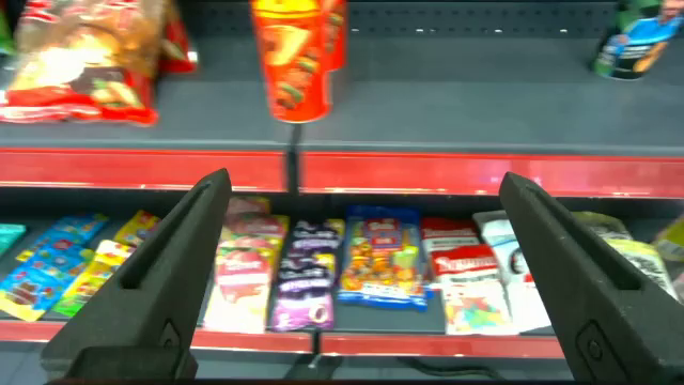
please estimate depth for pixel x=466, y=154
[1] 230 millimetres [2] 335 millimetres [3] 109 millimetres [4] 158 millimetres
Answer: [2] 335 millimetres
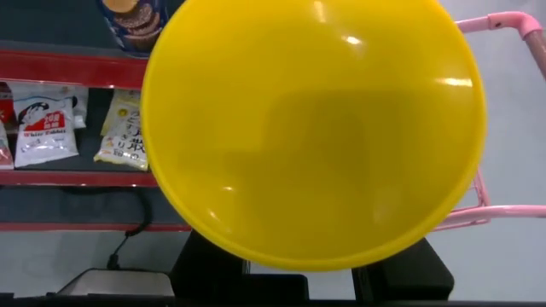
please estimate depth for pixel x=131, y=28
[1] 157 millimetres [2] 288 millimetres
Answer: [2] 288 millimetres
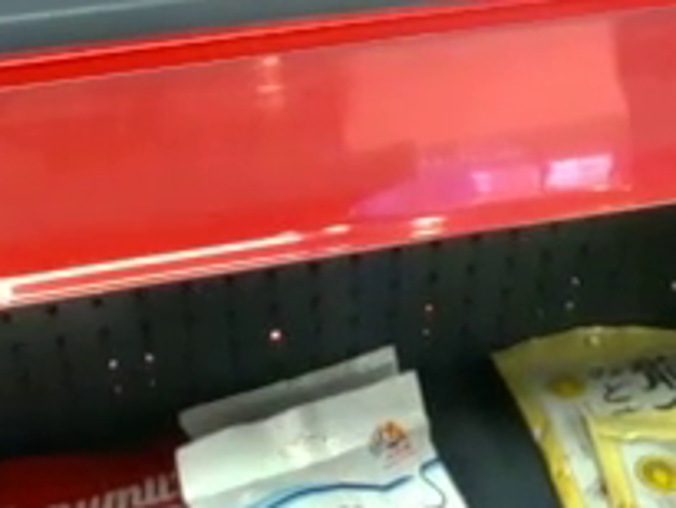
please estimate depth for pixel x=117, y=242
[1] 92 millimetres [2] 186 millimetres
Answer: [2] 186 millimetres
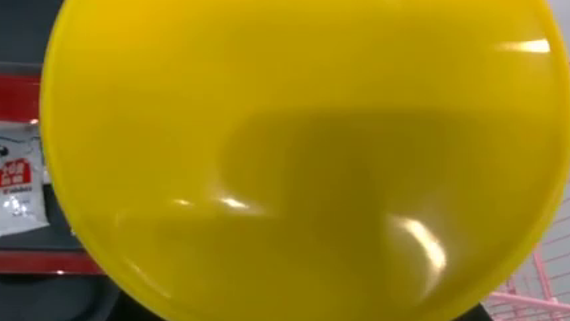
please estimate depth for pixel x=29, y=21
[1] 153 millimetres [2] 512 millimetres [3] 342 millimetres [4] 229 millimetres
Answer: [3] 342 millimetres
